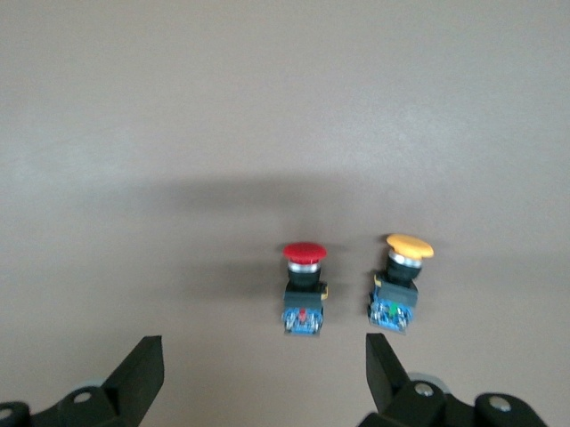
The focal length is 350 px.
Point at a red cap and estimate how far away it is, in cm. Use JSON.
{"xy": [304, 253], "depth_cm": 29.7}
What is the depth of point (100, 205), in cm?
33.9
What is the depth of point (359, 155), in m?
0.301
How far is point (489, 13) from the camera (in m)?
0.271
